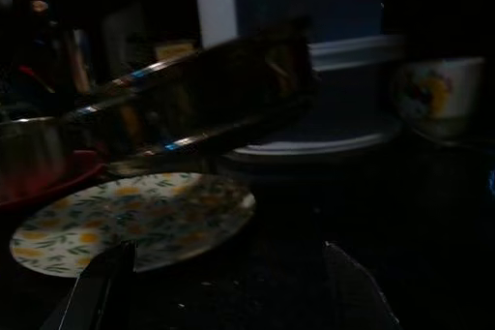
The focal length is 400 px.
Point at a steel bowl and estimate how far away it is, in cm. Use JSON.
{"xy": [214, 100], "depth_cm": 19.8}
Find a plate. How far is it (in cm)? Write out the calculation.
Location: (177, 215)
Opposite edges: (11, 244), (255, 206)
Size in the image = √((255 - 11)² + (244 - 206)²) = 247 px
Real size ≈ 18.4 cm
Depth = focal length · real size / size in the image = 400 · 18.4 / 247 = 29.8 cm
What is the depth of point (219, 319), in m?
0.191
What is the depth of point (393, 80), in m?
0.463
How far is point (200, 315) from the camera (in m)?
0.196
